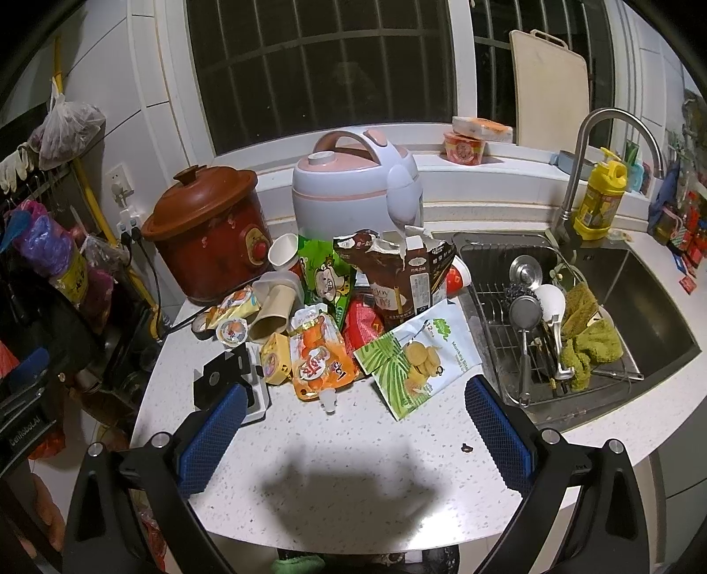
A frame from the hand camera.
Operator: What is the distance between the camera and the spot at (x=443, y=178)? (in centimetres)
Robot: 51.7 centimetres
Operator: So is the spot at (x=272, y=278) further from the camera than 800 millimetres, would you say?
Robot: No
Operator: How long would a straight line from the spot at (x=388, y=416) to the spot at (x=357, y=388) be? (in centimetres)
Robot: 5.3 centimetres
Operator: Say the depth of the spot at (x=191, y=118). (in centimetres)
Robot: 46.0 centimetres
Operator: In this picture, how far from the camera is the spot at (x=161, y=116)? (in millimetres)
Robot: 403 millimetres
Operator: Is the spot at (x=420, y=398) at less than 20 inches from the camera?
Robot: Yes
